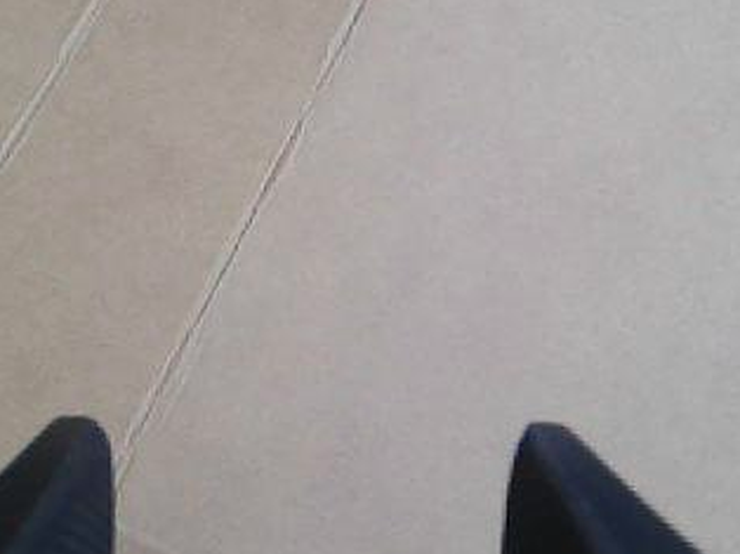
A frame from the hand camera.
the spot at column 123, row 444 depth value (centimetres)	38.6
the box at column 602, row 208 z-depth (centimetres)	41.3
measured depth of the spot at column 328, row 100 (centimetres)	43.1
